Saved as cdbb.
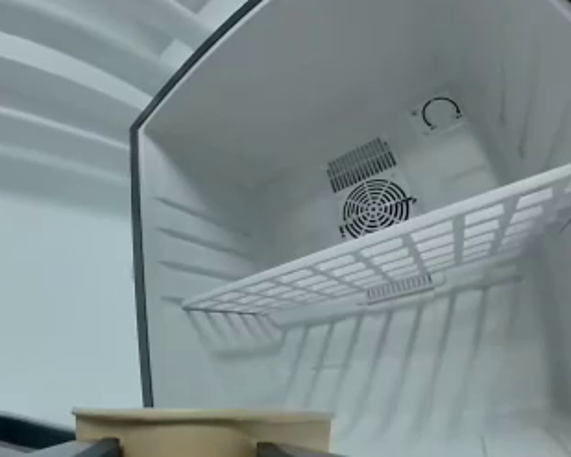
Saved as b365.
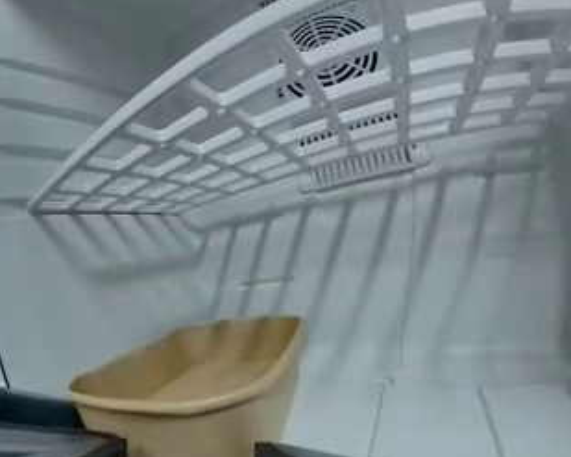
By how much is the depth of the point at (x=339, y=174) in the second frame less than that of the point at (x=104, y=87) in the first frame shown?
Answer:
67.5 cm
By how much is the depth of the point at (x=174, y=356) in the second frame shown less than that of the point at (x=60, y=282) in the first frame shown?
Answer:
39.3 cm
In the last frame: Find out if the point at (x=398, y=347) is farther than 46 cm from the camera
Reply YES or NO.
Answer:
NO
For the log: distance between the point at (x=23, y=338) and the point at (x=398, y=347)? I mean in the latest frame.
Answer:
approximately 28.0 cm
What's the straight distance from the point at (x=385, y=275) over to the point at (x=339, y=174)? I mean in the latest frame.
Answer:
approximately 8.8 cm
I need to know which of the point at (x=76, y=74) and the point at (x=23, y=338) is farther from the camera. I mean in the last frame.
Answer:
the point at (x=76, y=74)
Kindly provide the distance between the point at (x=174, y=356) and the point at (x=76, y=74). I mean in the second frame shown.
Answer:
approximately 27.4 cm
